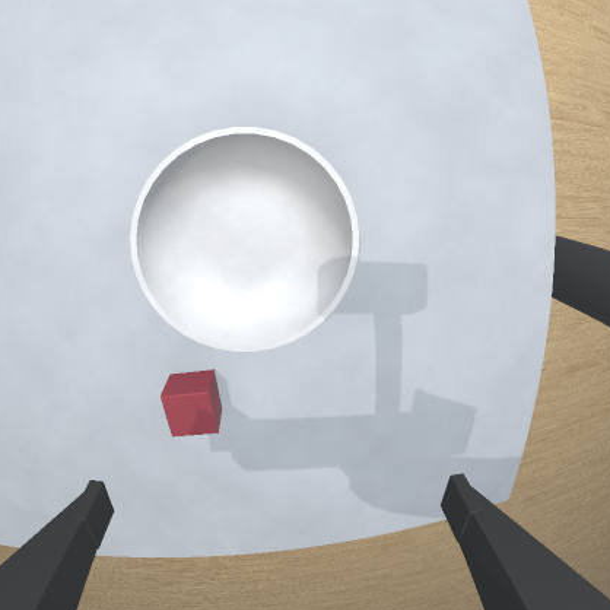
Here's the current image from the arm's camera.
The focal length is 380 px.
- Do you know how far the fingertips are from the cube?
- About 95 mm.
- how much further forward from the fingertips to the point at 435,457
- About 116 mm.
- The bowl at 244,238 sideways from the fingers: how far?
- 15 mm to the left.
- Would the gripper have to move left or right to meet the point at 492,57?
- Right.
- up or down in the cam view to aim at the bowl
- Up.
